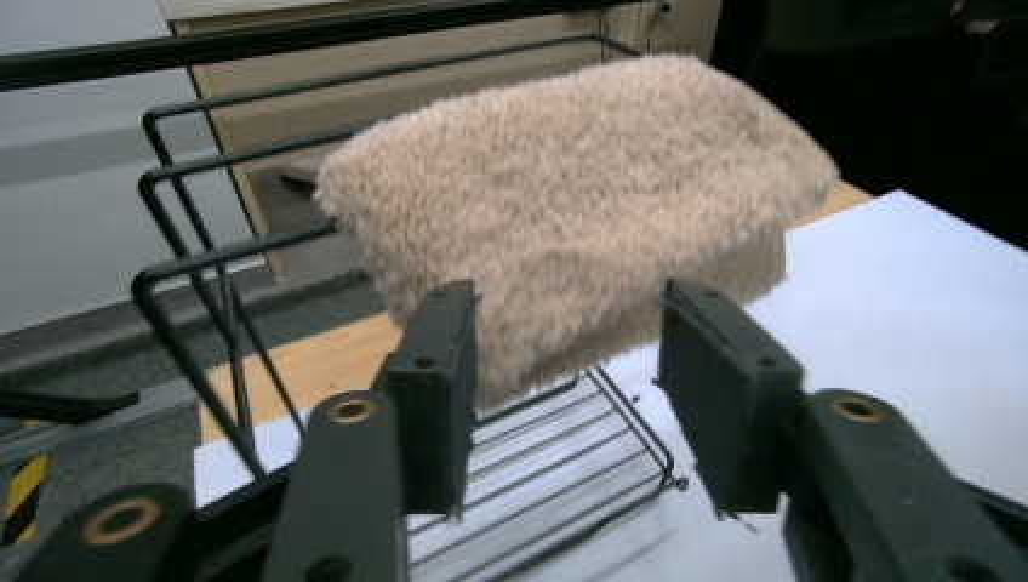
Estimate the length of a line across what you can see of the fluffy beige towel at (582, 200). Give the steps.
Actual size ≈ 8.2 cm
Endpoints: (531, 82), (643, 340)
Apparent size = √((643 − 531)² + (340 − 82)²) = 281 px
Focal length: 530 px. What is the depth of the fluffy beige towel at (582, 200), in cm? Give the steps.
Distance from the camera = focal length × actual size ÷ apparent size = 530 × 8.2 ÷ 281 = 15.5 cm
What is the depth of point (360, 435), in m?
0.060
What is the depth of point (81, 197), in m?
1.101
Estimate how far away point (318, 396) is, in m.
0.424
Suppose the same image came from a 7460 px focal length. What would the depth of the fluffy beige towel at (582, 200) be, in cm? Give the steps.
Distance from the camera = focal length × actual size ÷ apparent size = 7460 × 8.2 ÷ 281 = 217.7 cm
